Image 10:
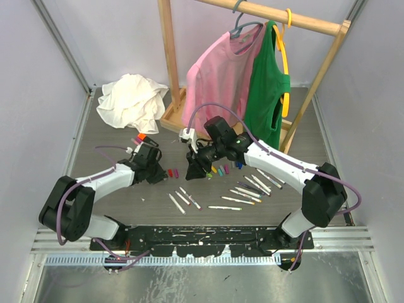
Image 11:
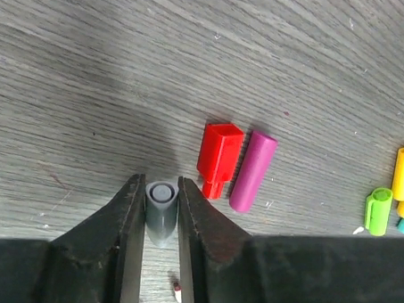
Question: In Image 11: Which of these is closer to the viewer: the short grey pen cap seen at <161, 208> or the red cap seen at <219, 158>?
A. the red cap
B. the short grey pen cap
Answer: B.

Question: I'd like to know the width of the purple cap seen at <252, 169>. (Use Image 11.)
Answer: 11 millimeters

